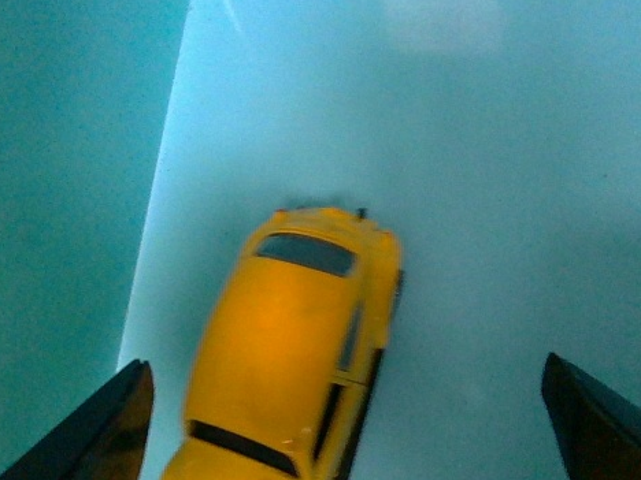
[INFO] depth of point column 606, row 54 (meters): 0.179
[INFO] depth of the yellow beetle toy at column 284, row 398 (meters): 0.120
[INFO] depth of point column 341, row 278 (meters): 0.131
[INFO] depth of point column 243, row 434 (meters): 0.119
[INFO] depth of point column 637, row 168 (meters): 0.168
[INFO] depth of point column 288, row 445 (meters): 0.118
